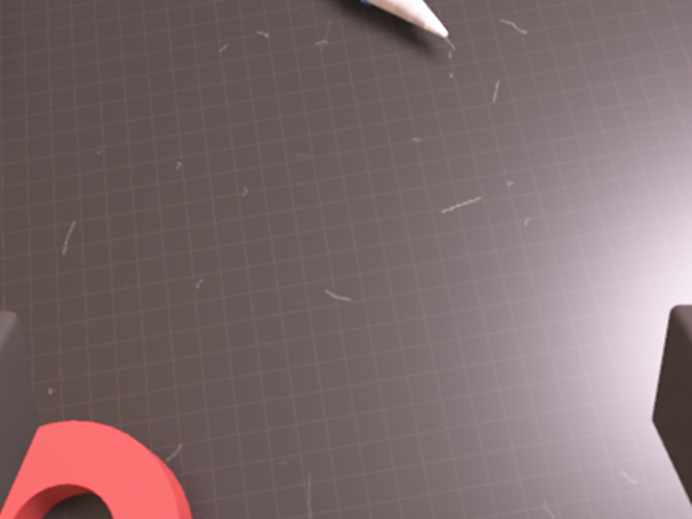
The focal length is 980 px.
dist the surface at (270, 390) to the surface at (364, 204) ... 7.1 centimeters
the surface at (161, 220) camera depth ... 33.6 centimeters
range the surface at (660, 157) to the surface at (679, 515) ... 11.8 centimeters
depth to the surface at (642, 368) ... 30.6 centimeters
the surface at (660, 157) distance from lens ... 33.3 centimeters
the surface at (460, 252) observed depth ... 32.4 centimeters
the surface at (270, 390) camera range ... 31.1 centimeters
